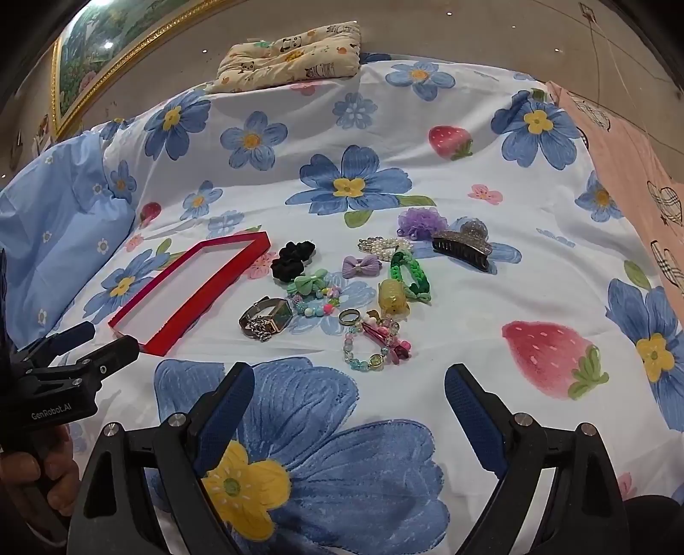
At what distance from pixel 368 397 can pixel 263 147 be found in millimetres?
651

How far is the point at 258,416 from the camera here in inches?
6.81

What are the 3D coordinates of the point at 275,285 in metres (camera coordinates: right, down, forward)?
(-0.100, -0.010, 0.353)

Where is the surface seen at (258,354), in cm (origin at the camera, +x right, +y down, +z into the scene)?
(-8.9, 6.1, 24.6)

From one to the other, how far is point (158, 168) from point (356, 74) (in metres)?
0.646

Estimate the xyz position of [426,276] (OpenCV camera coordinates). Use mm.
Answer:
(94, -20, 306)

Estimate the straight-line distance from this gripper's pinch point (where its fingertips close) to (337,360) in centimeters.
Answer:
10.5

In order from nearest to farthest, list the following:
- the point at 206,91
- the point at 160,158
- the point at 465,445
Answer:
the point at 465,445
the point at 206,91
the point at 160,158

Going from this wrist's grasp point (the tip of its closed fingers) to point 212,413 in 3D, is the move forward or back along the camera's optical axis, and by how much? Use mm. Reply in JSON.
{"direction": "back", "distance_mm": 55}

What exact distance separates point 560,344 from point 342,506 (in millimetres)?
236

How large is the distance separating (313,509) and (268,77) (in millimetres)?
841

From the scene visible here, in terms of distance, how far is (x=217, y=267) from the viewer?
0.438 meters

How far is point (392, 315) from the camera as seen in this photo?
0.874 feet

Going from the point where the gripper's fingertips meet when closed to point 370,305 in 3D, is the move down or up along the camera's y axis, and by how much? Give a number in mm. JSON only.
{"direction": "up", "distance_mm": 22}

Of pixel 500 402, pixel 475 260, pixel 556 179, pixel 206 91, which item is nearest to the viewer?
pixel 500 402

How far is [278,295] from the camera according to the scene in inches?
13.16

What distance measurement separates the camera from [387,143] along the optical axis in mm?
578

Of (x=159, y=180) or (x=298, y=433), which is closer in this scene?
(x=298, y=433)

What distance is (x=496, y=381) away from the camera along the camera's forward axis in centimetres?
17.7

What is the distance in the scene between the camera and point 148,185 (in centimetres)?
62.5

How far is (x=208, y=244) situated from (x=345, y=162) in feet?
1.260

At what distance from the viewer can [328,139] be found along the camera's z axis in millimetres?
585

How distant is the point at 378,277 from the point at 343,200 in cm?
28.4

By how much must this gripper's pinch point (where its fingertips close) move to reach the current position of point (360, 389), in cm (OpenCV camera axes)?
(0.9, 3.8, 6.2)

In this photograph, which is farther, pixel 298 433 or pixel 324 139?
pixel 324 139

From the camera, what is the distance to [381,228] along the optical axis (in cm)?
43.5

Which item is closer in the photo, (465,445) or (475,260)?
(465,445)
